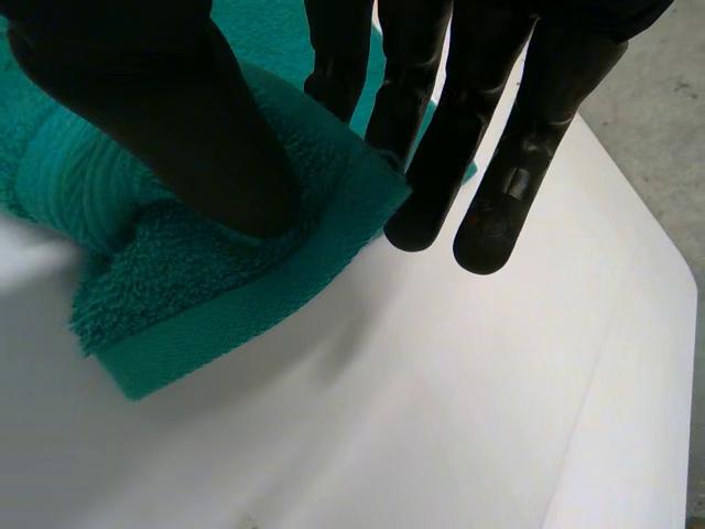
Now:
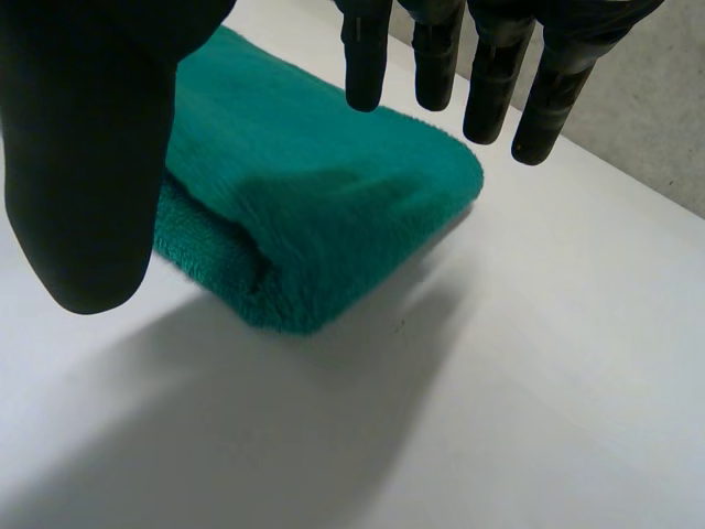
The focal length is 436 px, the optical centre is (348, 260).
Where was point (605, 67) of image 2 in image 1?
out of view
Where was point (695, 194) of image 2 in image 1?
[620, 141]
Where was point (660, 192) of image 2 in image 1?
[592, 130]
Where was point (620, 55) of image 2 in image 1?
out of view
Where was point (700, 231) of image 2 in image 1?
[600, 173]
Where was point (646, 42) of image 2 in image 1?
out of view
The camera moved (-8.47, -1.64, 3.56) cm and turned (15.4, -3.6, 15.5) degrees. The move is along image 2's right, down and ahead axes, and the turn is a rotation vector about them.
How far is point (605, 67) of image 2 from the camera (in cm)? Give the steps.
In image 1: out of view, so can't triangulate
Estimated depth ≈ 56.9 cm
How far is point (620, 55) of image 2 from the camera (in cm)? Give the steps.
In image 1: out of view, so can't triangulate
Estimated depth ≈ 55.5 cm
